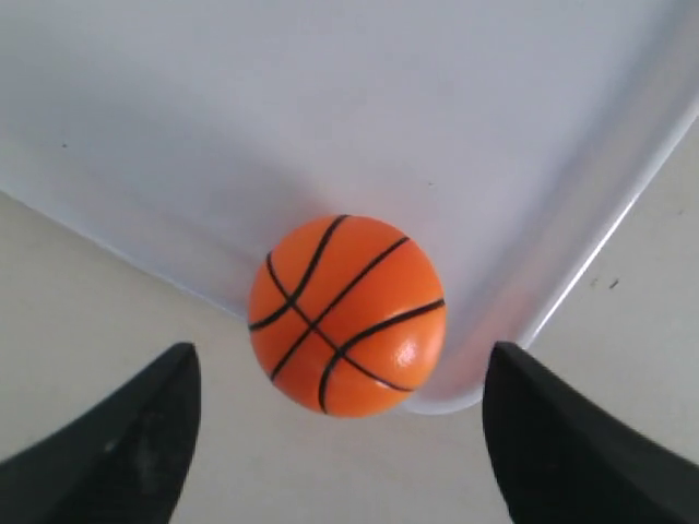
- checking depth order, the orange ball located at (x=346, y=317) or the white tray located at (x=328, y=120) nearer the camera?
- the orange ball
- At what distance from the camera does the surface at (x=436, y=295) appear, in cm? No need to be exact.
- approx. 15 cm
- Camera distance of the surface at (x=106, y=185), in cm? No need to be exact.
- approx. 18 cm
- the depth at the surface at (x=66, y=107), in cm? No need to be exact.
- approx. 18 cm
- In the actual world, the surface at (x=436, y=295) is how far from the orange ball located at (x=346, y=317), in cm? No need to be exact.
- approx. 3 cm
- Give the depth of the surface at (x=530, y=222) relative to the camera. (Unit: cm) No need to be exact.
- approx. 20 cm
